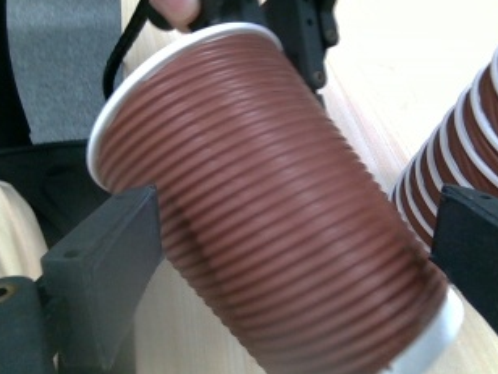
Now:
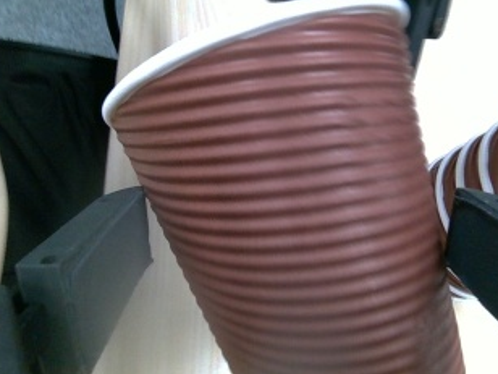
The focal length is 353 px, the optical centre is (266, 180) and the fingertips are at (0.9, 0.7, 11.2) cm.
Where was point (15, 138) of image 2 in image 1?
[56, 224]
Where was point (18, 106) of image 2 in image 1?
[54, 195]
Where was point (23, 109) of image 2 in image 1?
[59, 197]
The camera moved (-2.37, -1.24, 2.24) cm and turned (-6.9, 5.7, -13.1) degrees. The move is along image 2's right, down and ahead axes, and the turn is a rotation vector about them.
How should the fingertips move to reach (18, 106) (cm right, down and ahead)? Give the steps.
Same point in image 1: (54, 195)
Lens distortion: small
With the camera's turn undone = (54, 195) rotated by (6.9, -5.7, 13.1) degrees = (8, 96)
Shift in x = 8 - 18 = -10 px
Pixels from centre = 8 - 266 = -258 px
Depth = (focal length × move right - pixels from centre × move ahead) / shift = (353 × (-2.37) - (-258) × 2.24) / (-10) = (-836.61 - (-577.92)) / (-10) = -258.69 / (-10) = 25.9 cm
Right of the camera ≈ -18.4 cm
Down from the camera ≈ -5.6 cm
Offset = (right, down, depth) - fingertips = (-18.4, -5.6, 25.9) - (0.9, 0.7, 11.2) = (-19.3, -6.3, 14.7) cm
Would closing now pinch that exact spot? no
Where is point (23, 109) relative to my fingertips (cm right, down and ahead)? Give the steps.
Same point in image 1: (59, 197)
Lens distortion: small, but the point shifts too little to triangulate reliably
Estimated depth ≈ 26.8 cm
Right of the camera ≈ -18.6 cm
Down from the camera ≈ -5.5 cm
Offset = (right, down, depth) - fingertips = (-18.6, -5.5, 26.8) - (0.9, 0.7, 11.2) = (-19.5, -6.2, 15.6) cm
Would closing now pinch that exact spot? no
